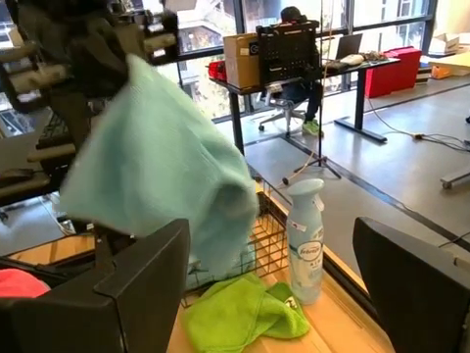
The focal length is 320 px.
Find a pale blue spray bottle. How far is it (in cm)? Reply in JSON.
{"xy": [305, 248], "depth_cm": 50.1}
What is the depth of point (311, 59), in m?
2.478
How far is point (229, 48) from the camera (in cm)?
246.9
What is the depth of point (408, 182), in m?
2.525
